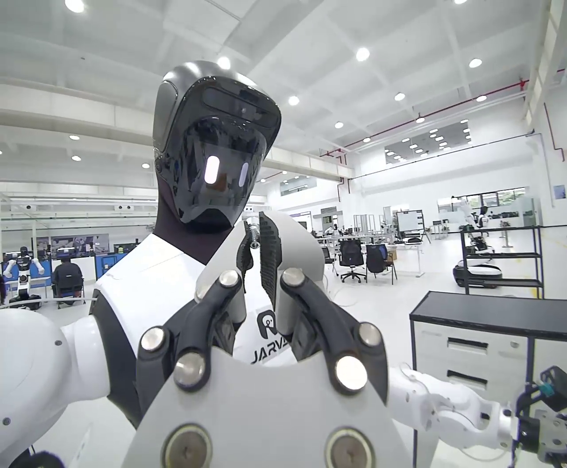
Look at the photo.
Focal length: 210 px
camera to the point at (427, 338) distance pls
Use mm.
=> 780 millimetres
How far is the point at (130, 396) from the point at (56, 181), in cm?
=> 744 centimetres
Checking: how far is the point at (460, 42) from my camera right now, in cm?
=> 323 centimetres
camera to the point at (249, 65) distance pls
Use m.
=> 3.67 metres
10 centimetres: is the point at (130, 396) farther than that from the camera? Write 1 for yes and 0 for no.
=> 1
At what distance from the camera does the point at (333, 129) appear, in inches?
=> 229 inches
